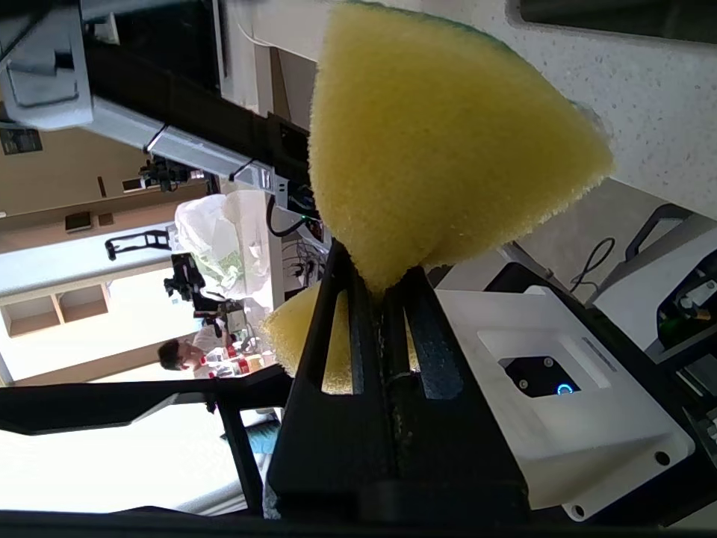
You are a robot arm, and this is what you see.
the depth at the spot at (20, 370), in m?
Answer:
3.593 m.
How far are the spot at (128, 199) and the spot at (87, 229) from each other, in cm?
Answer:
33.5 cm.
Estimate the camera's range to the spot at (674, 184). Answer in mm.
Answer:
353 mm.
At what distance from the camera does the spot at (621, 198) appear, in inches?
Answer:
53.3 in.
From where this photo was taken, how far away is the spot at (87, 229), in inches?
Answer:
121.7 in.
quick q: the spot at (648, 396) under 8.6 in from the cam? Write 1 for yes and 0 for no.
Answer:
0
